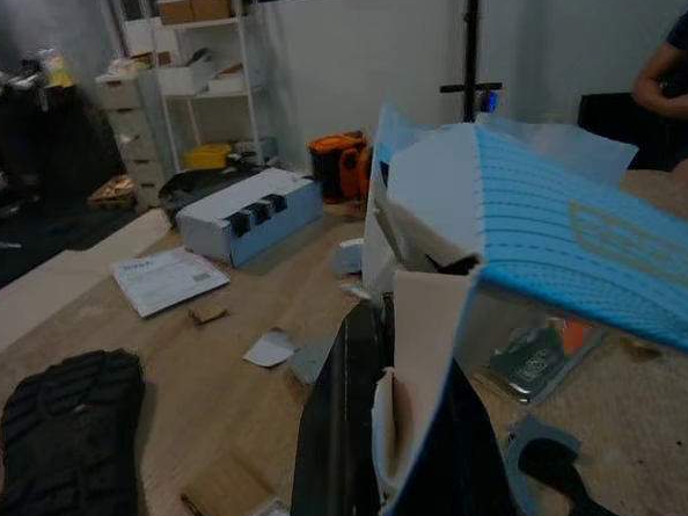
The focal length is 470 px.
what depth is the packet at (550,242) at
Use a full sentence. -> Measured from the camera, the packet at (550,242) is 5.7 cm away.
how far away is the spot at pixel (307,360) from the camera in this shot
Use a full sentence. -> The spot at pixel (307,360) appears at a camera distance of 37.8 cm.
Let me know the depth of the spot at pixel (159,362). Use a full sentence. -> The camera is separated from the spot at pixel (159,362) by 41.5 cm.
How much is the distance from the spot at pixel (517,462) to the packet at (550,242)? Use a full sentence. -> The spot at pixel (517,462) and the packet at (550,242) sit about 25.9 cm from each other.
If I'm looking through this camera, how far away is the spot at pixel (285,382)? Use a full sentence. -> The z-distance from the camera to the spot at pixel (285,382) is 37.6 cm.
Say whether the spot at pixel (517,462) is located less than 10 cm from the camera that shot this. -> no
